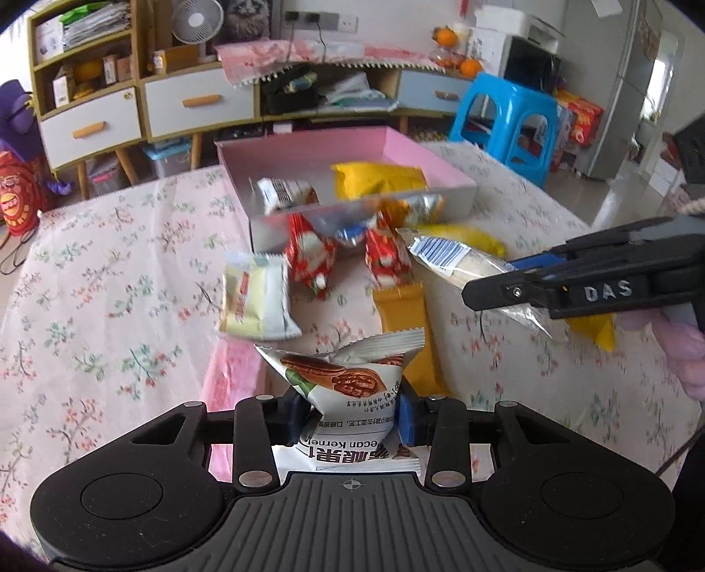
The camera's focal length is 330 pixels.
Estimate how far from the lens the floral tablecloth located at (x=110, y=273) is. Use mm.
The camera is separated from the floral tablecloth located at (x=110, y=273) by 258 millimetres.
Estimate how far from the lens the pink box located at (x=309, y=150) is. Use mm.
The camera is separated from the pink box located at (x=309, y=150) by 418 millimetres.
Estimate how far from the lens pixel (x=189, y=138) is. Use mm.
The camera is separated from pixel (x=189, y=138) by 961 millimetres.
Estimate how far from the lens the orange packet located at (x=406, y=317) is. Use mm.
The camera is separated from the orange packet located at (x=406, y=317) by 239 millimetres.
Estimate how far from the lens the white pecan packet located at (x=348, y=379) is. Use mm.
The camera is separated from the white pecan packet located at (x=348, y=379) by 118 millimetres.
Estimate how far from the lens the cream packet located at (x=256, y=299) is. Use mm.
The camera is separated from the cream packet located at (x=256, y=299) by 233 millimetres.
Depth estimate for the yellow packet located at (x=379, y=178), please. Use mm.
The yellow packet located at (x=379, y=178) has a depth from the camera of 316 millimetres.
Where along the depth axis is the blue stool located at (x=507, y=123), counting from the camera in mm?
Measured from the camera, the blue stool located at (x=507, y=123) is 949 millimetres away.
